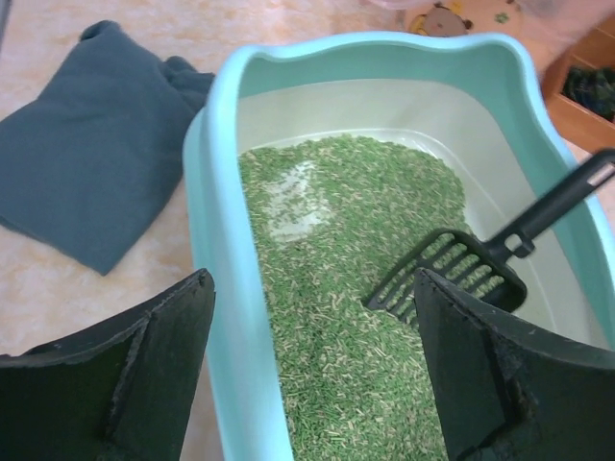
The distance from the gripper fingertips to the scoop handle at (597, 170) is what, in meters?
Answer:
0.242 meters.
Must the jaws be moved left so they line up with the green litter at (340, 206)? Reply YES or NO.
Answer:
NO.
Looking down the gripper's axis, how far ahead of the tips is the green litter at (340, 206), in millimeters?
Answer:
209 millimeters.
